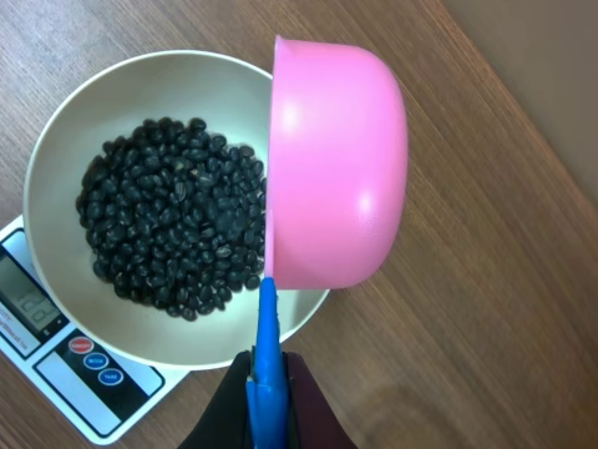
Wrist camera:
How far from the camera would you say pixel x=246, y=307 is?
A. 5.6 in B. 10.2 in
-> B
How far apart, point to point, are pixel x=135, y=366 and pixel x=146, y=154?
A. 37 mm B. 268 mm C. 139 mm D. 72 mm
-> C
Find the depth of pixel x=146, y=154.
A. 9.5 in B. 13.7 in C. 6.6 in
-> A
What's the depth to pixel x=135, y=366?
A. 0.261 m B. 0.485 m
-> A
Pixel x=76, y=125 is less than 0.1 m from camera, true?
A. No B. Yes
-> A
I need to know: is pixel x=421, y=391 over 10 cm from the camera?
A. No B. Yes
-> B
